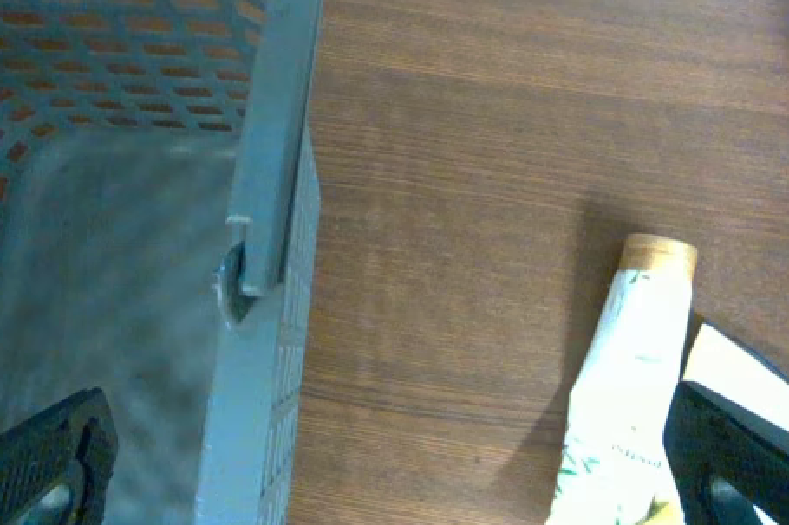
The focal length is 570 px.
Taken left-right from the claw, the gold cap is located 0.183 metres right.
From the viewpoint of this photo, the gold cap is 0.386 metres away.
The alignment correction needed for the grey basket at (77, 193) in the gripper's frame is 0.236 metres left and 0.093 metres down.
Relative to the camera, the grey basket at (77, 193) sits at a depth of 0.416 metres.
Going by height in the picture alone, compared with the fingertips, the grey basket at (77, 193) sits higher.
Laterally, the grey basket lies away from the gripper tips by 0.236 metres left.
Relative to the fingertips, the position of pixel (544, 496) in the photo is lower.
